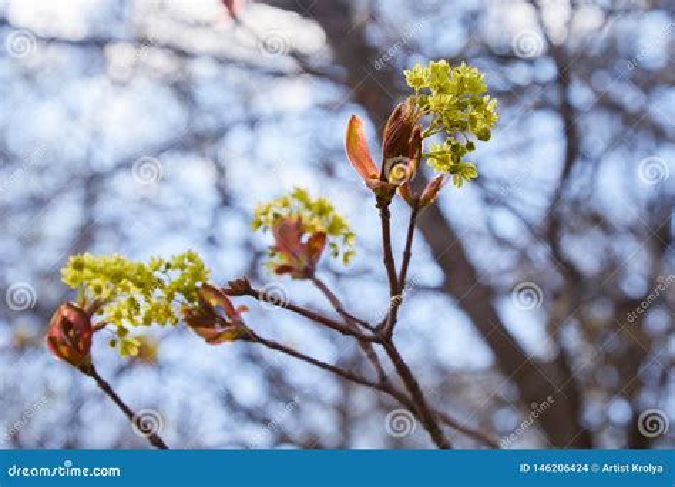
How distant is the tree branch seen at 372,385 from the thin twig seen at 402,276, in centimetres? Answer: Just about 4.3 centimetres.
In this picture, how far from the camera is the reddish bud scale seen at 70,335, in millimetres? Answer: Depth: 438 millimetres.
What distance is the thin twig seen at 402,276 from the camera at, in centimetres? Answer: The depth is 42.1 centimetres.
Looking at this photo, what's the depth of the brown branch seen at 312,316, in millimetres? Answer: 415 millimetres, roughly.
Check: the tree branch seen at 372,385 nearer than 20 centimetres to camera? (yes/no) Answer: No
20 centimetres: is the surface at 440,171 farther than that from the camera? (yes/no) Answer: Yes
